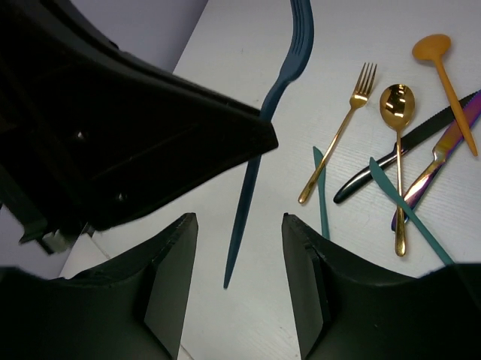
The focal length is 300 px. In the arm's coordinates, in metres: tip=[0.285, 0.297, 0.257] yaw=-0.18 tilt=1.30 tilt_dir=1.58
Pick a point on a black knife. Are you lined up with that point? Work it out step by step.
Black knife: pixel (392, 157)
Spot straight below the gripper: (245, 222)
Gap right in the image ~ 0.053 m
Gap up in the image ~ 0.122 m
Image right, in the arm's axes = (cos(yaw), sin(yaw)) = (cos(-0.18), sin(-0.18)) = (0.984, -0.179)
Image up, in the arm's axes = (-sin(yaw), cos(yaw)) = (0.179, 0.984)
Move = gap right * image right + gap up * image up = 0.053 * (0.984, -0.179) + 0.122 * (0.179, 0.984) = (0.074, 0.111) m
Goal = tip + move = (0.285, 0.297) + (0.074, 0.111) = (0.359, 0.408) m
Length of the move = sqrt(0.074**2 + 0.111**2) = 0.133 m
Lined up (within 0.02 m)? 0.133 >= 0.02, so no
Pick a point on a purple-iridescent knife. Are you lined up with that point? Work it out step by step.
Purple-iridescent knife: pixel (446, 148)
Spot straight below the gripper: (245, 222)
Gap right in the image ~ 0.107 m
Gap up in the image ~ 0.119 m
Image right, in the arm's axes = (cos(yaw), sin(yaw)) = (cos(-0.18), sin(-0.18)) = (0.984, -0.179)
Image up, in the arm's axes = (-sin(yaw), cos(yaw)) = (0.179, 0.984)
Move = gap right * image right + gap up * image up = 0.107 * (0.984, -0.179) + 0.119 * (0.179, 0.984) = (0.127, 0.098) m
Goal = tip + move = (0.285, 0.297) + (0.127, 0.098) = (0.412, 0.395) m
Length of the move = sqrt(0.127**2 + 0.098**2) = 0.160 m
Lined up (within 0.02 m)? 0.160 >= 0.02, so no
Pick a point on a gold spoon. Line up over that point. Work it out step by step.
Gold spoon: pixel (397, 105)
Spot straight below the gripper: (245, 222)
Gap right in the image ~ 0.071 m
Gap up in the image ~ 0.183 m
Image right, in the arm's axes = (cos(yaw), sin(yaw)) = (cos(-0.18), sin(-0.18)) = (0.984, -0.179)
Image up, in the arm's axes = (-sin(yaw), cos(yaw)) = (0.179, 0.984)
Move = gap right * image right + gap up * image up = 0.071 * (0.984, -0.179) + 0.183 * (0.179, 0.984) = (0.103, 0.167) m
Goal = tip + move = (0.285, 0.297) + (0.103, 0.167) = (0.388, 0.464) m
Length of the move = sqrt(0.103**2 + 0.167**2) = 0.196 m
Lined up before the move (within 0.02 m)? 0.196 >= 0.02, so no
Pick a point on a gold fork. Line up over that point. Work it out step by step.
Gold fork: pixel (360, 99)
Spot straight below the gripper: (245, 222)
Gap right in the image ~ 0.029 m
Gap up in the image ~ 0.219 m
Image right, in the arm's axes = (cos(yaw), sin(yaw)) = (cos(-0.18), sin(-0.18)) = (0.984, -0.179)
Image up, in the arm's axes = (-sin(yaw), cos(yaw)) = (0.179, 0.984)
Move = gap right * image right + gap up * image up = 0.029 * (0.984, -0.179) + 0.219 * (0.179, 0.984) = (0.068, 0.210) m
Goal = tip + move = (0.285, 0.297) + (0.068, 0.210) = (0.353, 0.507) m
Length of the move = sqrt(0.068**2 + 0.210**2) = 0.221 m
Lined up before the move (within 0.02 m)? 0.221 >= 0.02, so no
